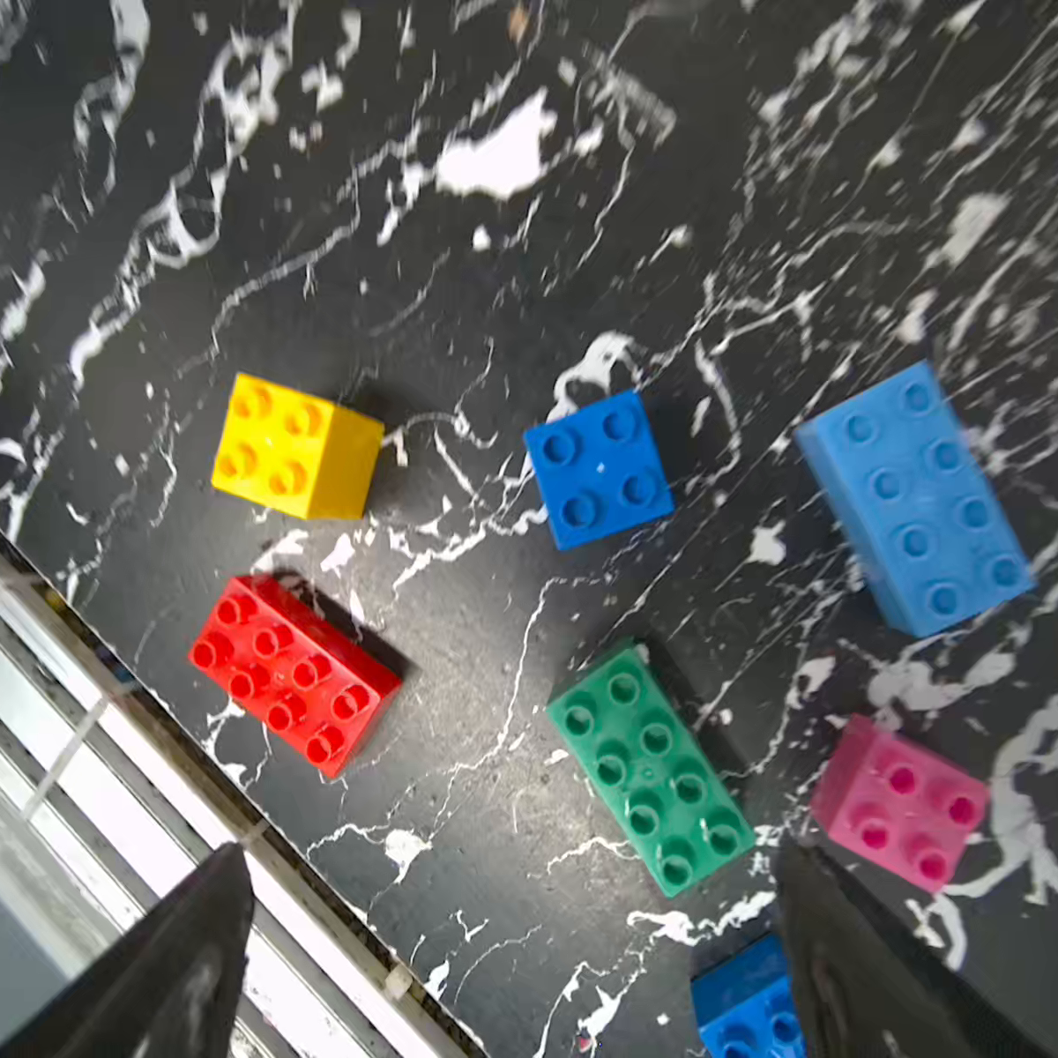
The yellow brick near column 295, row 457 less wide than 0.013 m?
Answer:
no
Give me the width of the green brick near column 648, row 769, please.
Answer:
about 0.032 m
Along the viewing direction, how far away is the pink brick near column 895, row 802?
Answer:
about 0.162 m
